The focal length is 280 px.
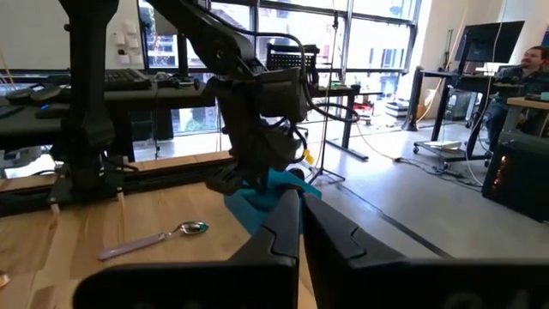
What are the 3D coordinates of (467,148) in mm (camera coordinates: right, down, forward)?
(2081, -61, 3067)

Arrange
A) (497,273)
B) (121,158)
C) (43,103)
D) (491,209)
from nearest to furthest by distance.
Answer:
(497,273), (121,158), (43,103), (491,209)

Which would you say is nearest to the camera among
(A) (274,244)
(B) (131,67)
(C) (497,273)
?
(C) (497,273)

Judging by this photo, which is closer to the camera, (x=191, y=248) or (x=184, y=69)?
(x=191, y=248)

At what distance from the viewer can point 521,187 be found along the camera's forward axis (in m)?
2.226

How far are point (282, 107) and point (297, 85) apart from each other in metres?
0.036

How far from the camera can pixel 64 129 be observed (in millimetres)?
491

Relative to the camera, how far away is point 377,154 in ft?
11.123

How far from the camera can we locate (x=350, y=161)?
3151 millimetres

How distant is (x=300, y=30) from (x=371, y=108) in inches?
65.41

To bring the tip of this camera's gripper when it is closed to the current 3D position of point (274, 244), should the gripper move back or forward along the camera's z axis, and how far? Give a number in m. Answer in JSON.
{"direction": "back", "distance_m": 0.045}

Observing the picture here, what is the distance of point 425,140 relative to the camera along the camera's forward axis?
3.911 metres

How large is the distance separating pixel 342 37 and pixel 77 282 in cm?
430.9

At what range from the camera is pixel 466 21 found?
181.13 inches

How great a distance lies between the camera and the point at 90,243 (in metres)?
0.437

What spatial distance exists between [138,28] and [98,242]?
9.203 feet

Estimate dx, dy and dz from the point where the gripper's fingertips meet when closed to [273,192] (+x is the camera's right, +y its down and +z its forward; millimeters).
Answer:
(-25, 62, 477)

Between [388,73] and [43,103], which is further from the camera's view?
[388,73]

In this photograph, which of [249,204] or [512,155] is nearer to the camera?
[249,204]

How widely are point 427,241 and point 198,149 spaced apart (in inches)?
95.89

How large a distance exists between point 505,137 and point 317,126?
2051mm

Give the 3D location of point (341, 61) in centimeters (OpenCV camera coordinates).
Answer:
(91.6, -138.0, 411.5)

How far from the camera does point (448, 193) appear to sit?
8.268ft

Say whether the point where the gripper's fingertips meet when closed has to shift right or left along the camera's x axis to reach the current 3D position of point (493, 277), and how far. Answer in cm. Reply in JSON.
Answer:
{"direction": "right", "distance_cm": 1.7}

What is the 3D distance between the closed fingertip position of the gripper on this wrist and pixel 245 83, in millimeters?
306

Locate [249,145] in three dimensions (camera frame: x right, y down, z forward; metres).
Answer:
(-0.047, -0.014, 0.428)

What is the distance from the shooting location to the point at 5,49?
2.262m
